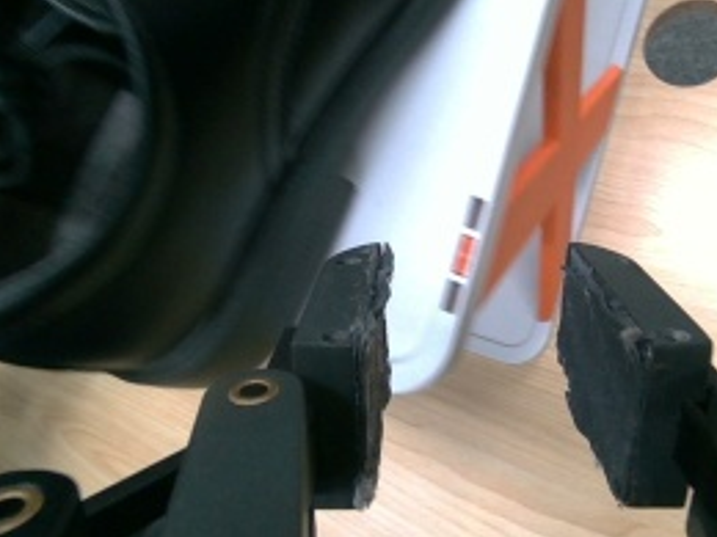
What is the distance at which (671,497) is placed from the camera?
0.247 feet

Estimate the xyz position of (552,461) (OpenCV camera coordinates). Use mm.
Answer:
(110, 109, 328)

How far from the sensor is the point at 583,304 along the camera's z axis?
0.299 ft

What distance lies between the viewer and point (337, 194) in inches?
8.00

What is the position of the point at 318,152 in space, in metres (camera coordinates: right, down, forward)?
(-0.012, -0.037, 0.194)

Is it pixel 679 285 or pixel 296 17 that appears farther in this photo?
pixel 679 285

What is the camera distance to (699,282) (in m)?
0.297

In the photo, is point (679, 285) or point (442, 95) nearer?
point (442, 95)

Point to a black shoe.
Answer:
(78, 139)

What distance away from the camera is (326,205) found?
7.96 inches

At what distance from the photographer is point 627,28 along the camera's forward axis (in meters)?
0.321

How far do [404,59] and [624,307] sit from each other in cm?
14.2

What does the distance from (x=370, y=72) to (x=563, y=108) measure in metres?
0.083

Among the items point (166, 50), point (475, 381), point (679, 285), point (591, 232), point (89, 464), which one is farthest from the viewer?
point (89, 464)

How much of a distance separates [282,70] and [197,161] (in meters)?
0.036

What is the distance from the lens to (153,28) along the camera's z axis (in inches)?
5.96

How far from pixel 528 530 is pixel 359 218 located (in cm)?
22.9

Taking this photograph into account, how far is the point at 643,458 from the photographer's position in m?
0.074
